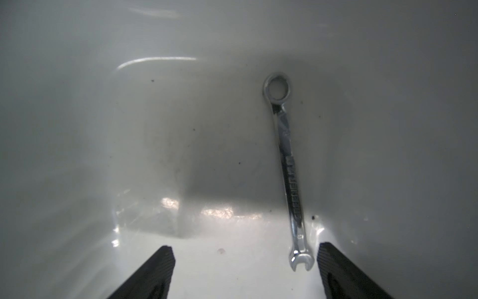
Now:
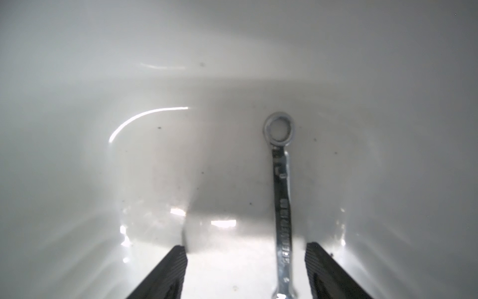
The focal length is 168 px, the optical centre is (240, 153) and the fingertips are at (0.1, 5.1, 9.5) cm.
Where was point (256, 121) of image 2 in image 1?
[256, 80]
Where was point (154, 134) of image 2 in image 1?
[147, 87]
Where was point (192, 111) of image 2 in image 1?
[189, 64]
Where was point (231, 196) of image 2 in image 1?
[232, 157]
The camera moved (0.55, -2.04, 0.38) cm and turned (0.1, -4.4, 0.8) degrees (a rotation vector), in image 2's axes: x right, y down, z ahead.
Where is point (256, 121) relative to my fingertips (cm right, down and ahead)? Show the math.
Same point in image 1: (256, 80)
Lens distortion: small
With the camera's turn undone = (256, 80) rotated by (-0.1, 4.4, -0.8) degrees = (268, 79)
Parallax in y = 79 - 121 = -42 px
Pixels from centre = 79 - 153 = -74 px
Depth = (focal length · move down - pixels from centre · move ahead) / parallax = (168 · (-2.04) - (-74) · 0.38) / (-42) = (-342.72 - (-28.12)) / (-42) = -314.6 / (-42) = 7.5 cm
Right of the camera = (x - centre x) · depth / focal length = (256 - 240) · 7.5 / 168 = 0.7 cm
Down from the camera = (y - centre y) · depth / focal length = (121 - 153) · 7.5 / 168 = -1.4 cm
Offset = (right, down, depth) - fingertips = (0.7, -1.4, 7.5) - (0.1, 5.1, 9.5) = (0.6, -6.5, -2.0) cm
Would closing now pinch that exact spot? no
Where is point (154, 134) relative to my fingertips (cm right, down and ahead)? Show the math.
Same point in image 1: (147, 87)
Lens distortion: small
With the camera's turn undone = (147, 87) rotated by (-0.1, 4.4, -0.8) degrees = (162, 91)
Parallax in y = 91 - 134 = -43 px
Pixels from centre = 91 - 153 = -62 px
Depth = (focal length · move down - pixels from centre · move ahead) / parallax = (168 · (-2.04) - (-62) · 0.38) / (-43) = (-342.72 - (-23.56)) / (-43) = -319.16 / (-43) = 7.4 cm
Right of the camera = (x - centre x) · depth / focal length = (154 - 240) · 7.4 / 168 = -3.8 cm
Down from the camera = (y - centre y) · depth / focal length = (134 - 153) · 7.4 / 168 = -0.8 cm
Offset = (right, down, depth) - fingertips = (-3.8, -0.8, 7.4) - (0.1, 5.1, 9.5) = (-3.9, -5.9, -2.1) cm
Would closing now pinch that exact spot? no
